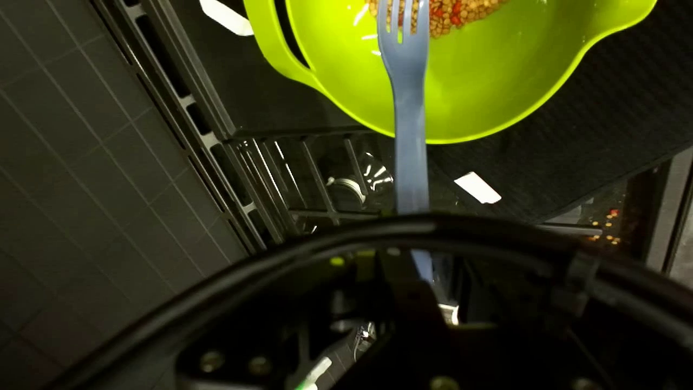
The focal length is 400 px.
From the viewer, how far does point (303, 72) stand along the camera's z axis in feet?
0.957

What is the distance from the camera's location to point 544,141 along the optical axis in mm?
340

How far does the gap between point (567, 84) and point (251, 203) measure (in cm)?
44.9

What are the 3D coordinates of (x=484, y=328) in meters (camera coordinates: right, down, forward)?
(0.033, 0.032, 0.096)

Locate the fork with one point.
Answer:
[410,119]

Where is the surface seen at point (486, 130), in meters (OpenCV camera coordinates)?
(0.093, -0.043, 0.266)

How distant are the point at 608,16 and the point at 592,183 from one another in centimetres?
18.2

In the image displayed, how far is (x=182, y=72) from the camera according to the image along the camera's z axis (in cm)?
46.4

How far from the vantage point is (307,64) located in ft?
0.969

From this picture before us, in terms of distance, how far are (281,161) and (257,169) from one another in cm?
5.2

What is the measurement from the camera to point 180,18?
423 millimetres

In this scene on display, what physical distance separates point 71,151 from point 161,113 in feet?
0.378

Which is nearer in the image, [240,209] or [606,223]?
[606,223]

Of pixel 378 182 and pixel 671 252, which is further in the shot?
pixel 378 182

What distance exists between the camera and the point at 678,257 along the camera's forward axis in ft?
1.303

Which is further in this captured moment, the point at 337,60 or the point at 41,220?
the point at 41,220

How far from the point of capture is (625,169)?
13.08 inches

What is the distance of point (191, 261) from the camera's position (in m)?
0.596
